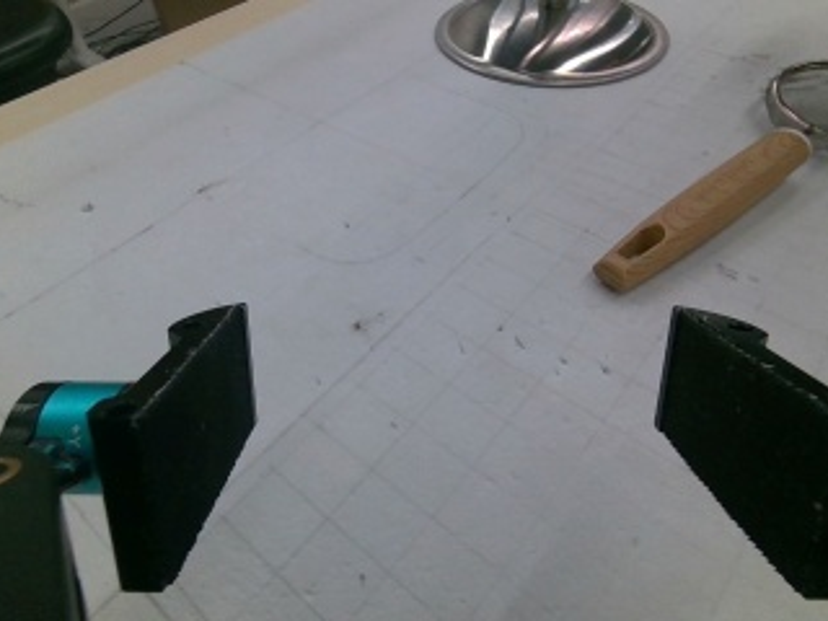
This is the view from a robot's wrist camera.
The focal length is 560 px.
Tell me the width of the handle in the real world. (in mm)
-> 20 millimeters
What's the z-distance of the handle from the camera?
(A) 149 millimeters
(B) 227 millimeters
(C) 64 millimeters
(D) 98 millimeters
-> B
